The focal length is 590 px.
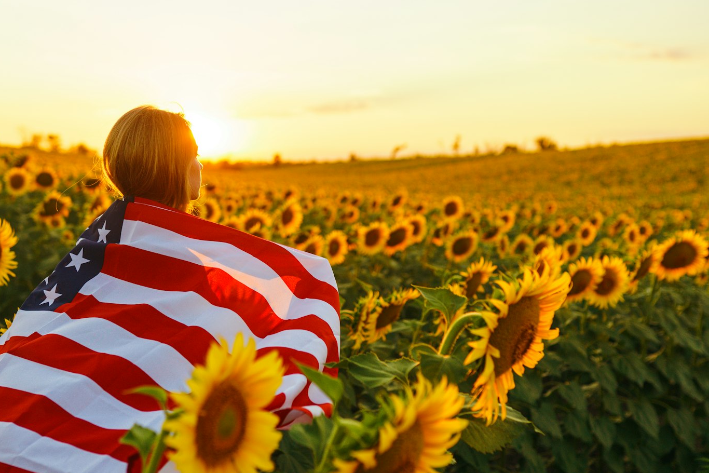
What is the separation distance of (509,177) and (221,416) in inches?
1480

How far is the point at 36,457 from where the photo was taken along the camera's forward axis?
169 cm

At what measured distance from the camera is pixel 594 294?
3.92 m

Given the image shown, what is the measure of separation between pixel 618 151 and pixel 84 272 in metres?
50.5

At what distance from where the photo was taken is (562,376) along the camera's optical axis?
14.6ft

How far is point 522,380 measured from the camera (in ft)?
11.2

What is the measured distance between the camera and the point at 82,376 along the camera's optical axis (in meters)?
1.94

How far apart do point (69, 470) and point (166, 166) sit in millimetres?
1560

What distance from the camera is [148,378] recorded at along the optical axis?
205 centimetres

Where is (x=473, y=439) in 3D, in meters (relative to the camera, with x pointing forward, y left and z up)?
(1.64, -0.31, -0.53)

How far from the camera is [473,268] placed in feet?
11.3

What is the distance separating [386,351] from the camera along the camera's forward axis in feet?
9.65

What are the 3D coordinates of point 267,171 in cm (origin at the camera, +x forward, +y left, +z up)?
(4741, 710, 532)

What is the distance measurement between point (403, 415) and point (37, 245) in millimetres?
5093

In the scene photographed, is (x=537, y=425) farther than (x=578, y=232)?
No

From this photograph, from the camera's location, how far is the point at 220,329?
2.33 meters

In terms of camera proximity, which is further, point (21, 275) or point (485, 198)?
point (485, 198)

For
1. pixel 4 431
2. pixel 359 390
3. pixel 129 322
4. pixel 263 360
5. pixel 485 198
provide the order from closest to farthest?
pixel 263 360 < pixel 4 431 < pixel 129 322 < pixel 359 390 < pixel 485 198

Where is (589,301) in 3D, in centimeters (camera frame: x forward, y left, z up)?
(387, -144, -39)

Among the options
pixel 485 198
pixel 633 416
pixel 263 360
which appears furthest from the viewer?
pixel 485 198

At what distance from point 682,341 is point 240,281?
329 cm

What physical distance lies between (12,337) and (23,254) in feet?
10.2

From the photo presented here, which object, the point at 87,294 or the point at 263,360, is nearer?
the point at 263,360
